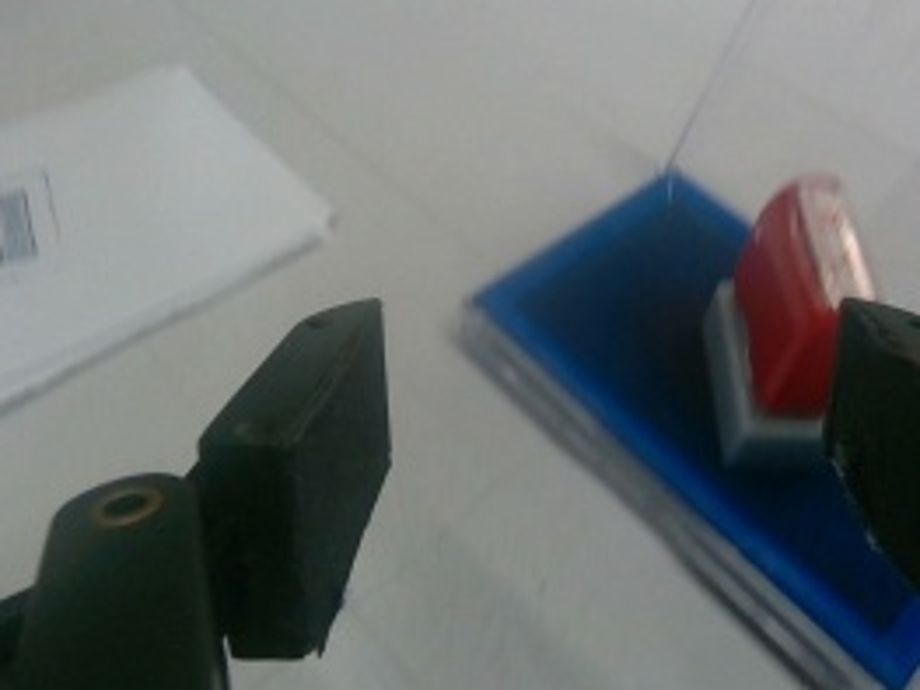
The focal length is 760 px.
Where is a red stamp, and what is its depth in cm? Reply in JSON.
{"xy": [799, 295], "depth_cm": 15.0}
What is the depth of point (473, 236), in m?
0.240
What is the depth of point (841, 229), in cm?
15.4
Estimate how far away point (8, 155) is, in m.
0.246
